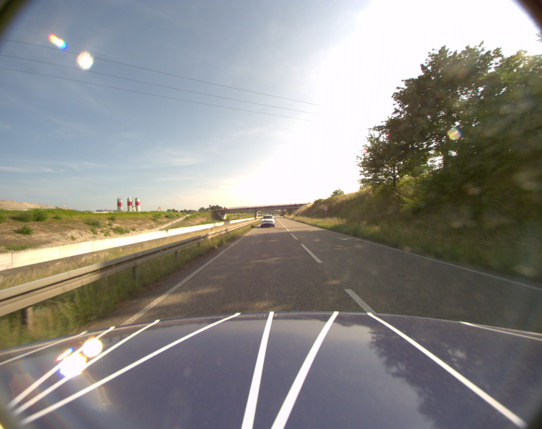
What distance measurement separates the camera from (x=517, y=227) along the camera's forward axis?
7304 millimetres

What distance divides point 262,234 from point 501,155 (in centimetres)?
1411

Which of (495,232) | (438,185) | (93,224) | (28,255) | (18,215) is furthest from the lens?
(93,224)

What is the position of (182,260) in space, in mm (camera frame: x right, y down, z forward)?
(-3299, 1600, 7000)

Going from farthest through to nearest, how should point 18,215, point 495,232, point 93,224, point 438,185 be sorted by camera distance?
point 93,224, point 18,215, point 438,185, point 495,232

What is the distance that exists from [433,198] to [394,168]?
8462 millimetres

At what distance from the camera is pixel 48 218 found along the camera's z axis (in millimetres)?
40802

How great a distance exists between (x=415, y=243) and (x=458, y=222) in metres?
3.91

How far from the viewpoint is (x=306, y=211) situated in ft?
210

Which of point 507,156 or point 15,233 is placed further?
point 15,233

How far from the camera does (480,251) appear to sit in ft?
18.3

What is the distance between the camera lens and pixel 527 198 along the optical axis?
718cm

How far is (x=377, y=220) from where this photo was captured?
17.5m

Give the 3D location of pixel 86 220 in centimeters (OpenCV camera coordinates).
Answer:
(-4857, 113, 4984)

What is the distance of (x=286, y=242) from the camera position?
11321 mm

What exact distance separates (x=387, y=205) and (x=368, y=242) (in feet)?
34.0

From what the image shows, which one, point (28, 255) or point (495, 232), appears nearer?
point (495, 232)

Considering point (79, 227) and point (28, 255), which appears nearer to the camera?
point (28, 255)

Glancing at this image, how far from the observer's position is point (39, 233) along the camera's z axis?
118 ft

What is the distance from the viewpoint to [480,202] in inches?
386

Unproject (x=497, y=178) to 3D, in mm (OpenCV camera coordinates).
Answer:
(10833, -1812, 9130)

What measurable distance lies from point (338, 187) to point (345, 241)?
66667 millimetres

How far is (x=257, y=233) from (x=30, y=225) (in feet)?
150
